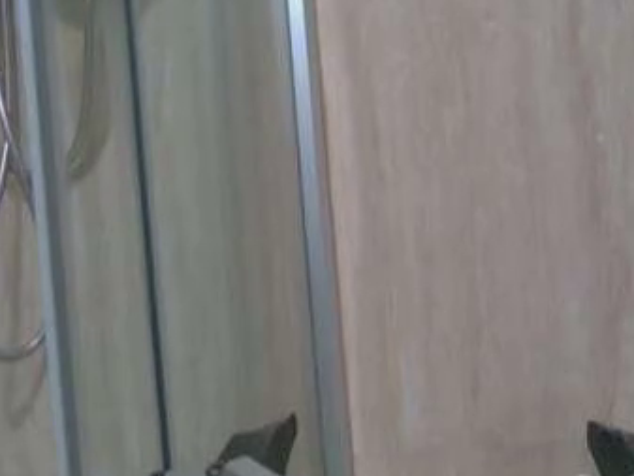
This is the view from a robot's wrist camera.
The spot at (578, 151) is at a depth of 29.5 inches.
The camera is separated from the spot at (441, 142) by 31.7 inches.
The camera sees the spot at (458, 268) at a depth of 31.6 inches.
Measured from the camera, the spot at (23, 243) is 38.9 inches away.
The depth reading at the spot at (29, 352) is 38.8 inches.
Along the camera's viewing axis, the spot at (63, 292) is 17.9 inches out.
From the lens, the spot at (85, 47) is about 18.9 inches away.
